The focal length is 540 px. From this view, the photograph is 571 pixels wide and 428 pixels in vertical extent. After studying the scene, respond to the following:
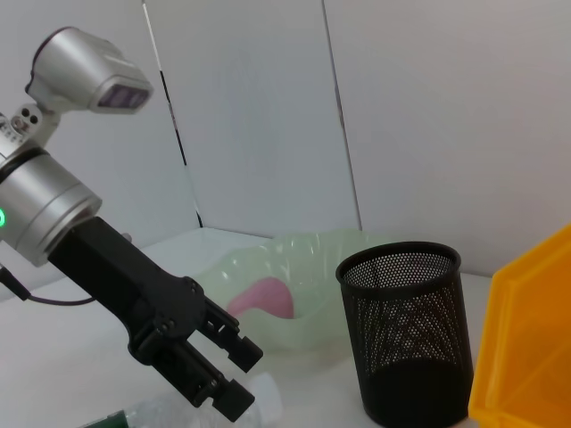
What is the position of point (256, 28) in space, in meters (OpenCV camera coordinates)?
(-0.046, -0.247, 0.717)

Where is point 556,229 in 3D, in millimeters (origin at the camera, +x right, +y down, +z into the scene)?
(240, 13, 494)

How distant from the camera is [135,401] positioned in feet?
1.518

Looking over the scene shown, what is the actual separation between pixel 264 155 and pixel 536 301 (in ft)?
1.831

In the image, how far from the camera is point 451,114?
0.537m

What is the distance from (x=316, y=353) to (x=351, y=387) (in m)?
0.066

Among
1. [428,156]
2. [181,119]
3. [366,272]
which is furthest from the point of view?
[181,119]

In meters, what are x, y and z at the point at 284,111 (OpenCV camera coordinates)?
(-0.010, -0.141, 0.731)

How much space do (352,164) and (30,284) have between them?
1.812ft

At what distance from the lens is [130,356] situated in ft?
1.798

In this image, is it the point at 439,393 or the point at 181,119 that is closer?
the point at 439,393

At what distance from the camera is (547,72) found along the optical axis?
0.456 m

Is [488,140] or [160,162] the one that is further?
[160,162]

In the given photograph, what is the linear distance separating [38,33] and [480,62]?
66.0cm

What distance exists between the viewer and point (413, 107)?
568 mm

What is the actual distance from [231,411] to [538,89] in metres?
0.362

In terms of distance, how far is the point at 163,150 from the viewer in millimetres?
971

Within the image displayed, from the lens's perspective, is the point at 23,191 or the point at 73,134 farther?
the point at 73,134

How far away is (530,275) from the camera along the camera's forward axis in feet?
0.920

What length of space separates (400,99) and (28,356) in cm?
49.1

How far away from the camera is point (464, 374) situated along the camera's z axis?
351 millimetres

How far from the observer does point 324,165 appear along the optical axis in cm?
70.5

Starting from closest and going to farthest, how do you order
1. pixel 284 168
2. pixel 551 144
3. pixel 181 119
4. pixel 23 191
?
pixel 23 191 → pixel 551 144 → pixel 284 168 → pixel 181 119
